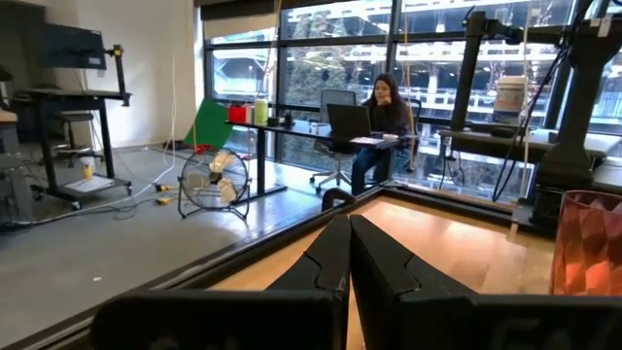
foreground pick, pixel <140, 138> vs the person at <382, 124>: the person at <382, 124>
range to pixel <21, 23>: 3.02 m
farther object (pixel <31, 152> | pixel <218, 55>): pixel <218, 55>
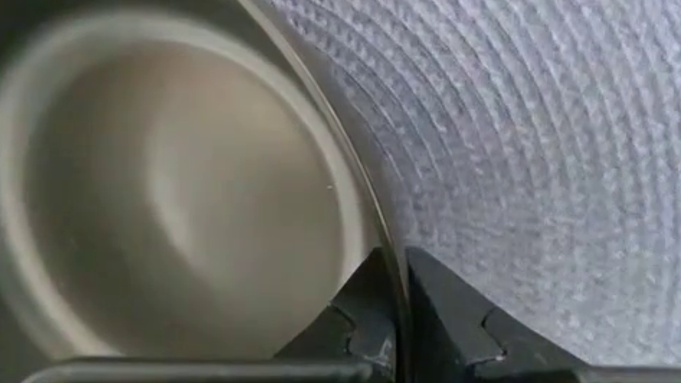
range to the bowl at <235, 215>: 0.15 m
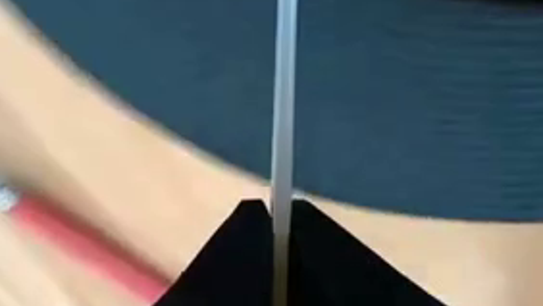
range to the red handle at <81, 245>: 0.28 m
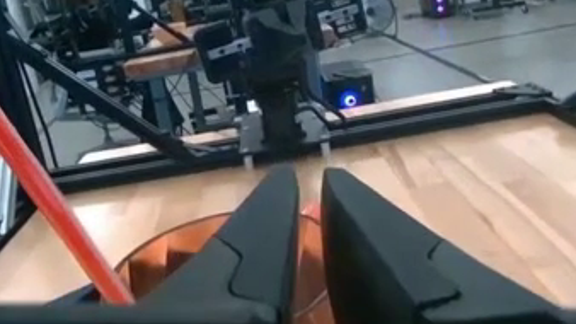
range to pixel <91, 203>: 0.80 m
